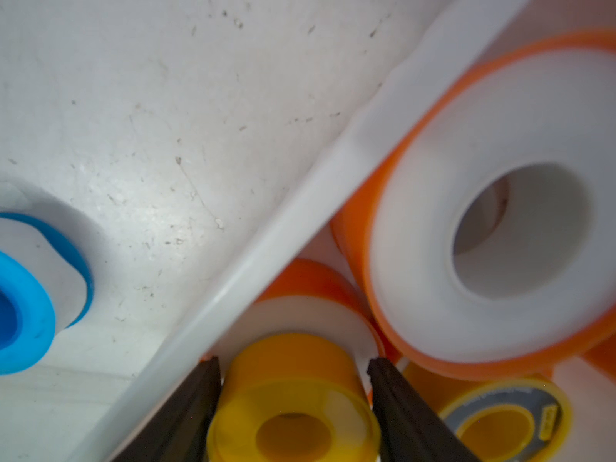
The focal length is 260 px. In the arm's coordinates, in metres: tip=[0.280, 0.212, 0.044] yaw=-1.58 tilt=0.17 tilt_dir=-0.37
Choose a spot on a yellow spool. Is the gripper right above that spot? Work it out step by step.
Yellow spool: pixel (268, 390)
Going straight down, the gripper lands at: (292, 373)
Gap right in the picture ≈ -0.008 m
Gap up in the picture ≈ 0.012 m, after correcting for the viewing angle (in raw pixels, the point is below the landing spot)
Picture right, in the arm's axes = (cos(yaw), sin(yaw)) = (cos(-1.58), sin(-1.58)) = (-0.009, -1.000)
Picture up, in the arm's axes = (-sin(yaw), cos(yaw)) = (1.000, -0.009)
Move = gap right × picture right + gap up × picture up = -0.008 × (-0.009, -1.000) + 0.012 × (1.000, -0.009) = (0.012, 0.008) m
New position = tip + move = (0.280, 0.212) + (0.012, 0.008) = (0.292, 0.220) m
Length of the move = √(0.012² + 0.008²) = 0.014 m
Lined up (within 0.02 m)? 0.014 < 0.02, so yes
